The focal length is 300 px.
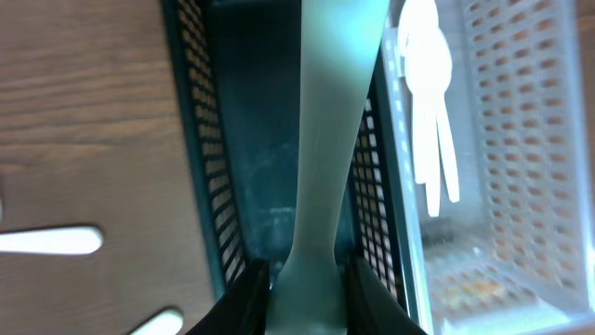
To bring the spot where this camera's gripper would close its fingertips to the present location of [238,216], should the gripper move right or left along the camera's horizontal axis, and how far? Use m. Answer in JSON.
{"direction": "left", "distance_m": 0.052}

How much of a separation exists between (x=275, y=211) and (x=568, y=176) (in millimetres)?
223

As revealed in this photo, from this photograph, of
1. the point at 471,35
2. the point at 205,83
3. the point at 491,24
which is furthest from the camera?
the point at 471,35

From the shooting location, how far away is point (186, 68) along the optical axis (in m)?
0.185

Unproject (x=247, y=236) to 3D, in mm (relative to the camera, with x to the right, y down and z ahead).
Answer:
(-46, 61, 269)

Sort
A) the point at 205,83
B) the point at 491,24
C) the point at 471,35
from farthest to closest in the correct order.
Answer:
1. the point at 471,35
2. the point at 491,24
3. the point at 205,83

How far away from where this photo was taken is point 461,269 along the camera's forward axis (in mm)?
290

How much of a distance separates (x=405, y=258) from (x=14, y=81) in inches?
13.22

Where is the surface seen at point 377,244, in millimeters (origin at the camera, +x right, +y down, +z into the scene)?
(60, 58, 231)

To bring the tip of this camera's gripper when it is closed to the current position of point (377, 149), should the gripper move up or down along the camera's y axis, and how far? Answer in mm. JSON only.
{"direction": "up", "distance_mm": 47}

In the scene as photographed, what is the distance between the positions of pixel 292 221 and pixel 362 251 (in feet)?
0.226

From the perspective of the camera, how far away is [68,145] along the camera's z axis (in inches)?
9.99

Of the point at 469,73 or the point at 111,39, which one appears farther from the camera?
the point at 469,73

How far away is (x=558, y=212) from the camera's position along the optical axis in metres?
0.224

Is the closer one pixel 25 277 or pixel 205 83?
pixel 205 83

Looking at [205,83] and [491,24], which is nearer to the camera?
[205,83]

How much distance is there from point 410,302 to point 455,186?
0.443 feet

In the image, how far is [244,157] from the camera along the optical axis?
26.6 cm

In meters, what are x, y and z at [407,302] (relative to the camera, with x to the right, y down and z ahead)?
(0.072, 0.089, 0.200)

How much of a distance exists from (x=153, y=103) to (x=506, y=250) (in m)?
0.344

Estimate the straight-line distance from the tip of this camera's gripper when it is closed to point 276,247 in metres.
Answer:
0.183

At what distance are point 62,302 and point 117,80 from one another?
198 millimetres

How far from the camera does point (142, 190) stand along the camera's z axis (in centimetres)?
26.2

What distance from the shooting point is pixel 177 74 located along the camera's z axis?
180 millimetres

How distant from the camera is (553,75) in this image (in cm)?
20.9

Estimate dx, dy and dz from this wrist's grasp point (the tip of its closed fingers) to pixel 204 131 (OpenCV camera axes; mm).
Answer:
(-63, -58, 108)

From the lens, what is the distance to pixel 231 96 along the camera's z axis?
26.3 centimetres
